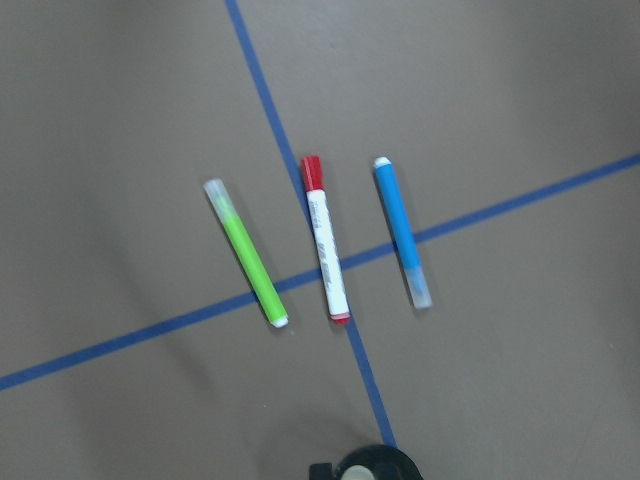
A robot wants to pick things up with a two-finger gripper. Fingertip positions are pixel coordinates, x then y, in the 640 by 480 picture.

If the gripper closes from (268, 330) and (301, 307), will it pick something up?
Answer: No

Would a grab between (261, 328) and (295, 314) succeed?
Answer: No

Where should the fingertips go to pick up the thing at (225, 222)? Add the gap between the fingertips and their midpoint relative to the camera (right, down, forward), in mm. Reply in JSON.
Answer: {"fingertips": [[226, 263], [266, 243]], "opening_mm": 38, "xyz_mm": [-63, 10, 395]}

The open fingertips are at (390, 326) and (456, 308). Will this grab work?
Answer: No

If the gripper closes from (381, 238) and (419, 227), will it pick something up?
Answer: Yes

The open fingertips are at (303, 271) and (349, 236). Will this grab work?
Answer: Yes

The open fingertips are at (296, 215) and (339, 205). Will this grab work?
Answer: Yes

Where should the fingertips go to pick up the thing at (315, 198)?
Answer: [[303, 244], [344, 236]]

